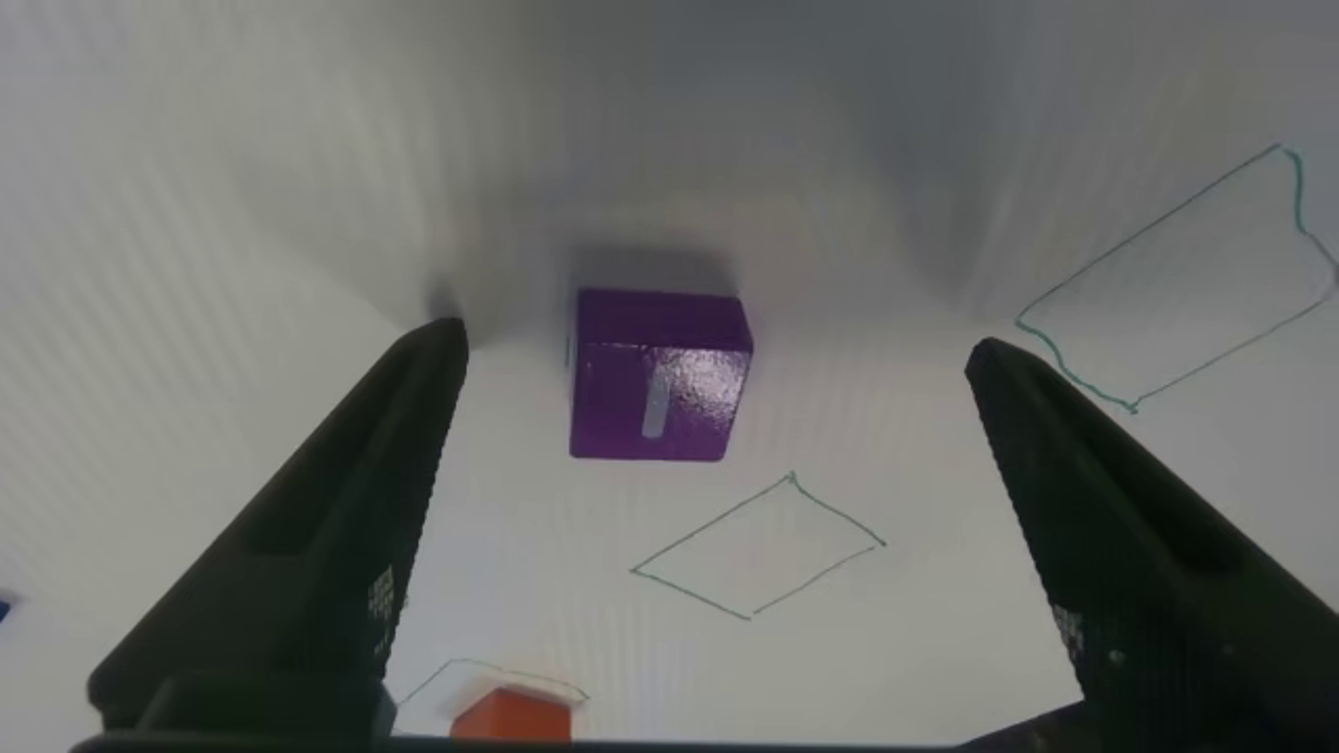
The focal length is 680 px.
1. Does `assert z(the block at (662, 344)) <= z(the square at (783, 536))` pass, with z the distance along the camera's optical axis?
yes
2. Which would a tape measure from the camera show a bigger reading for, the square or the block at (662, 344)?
the square
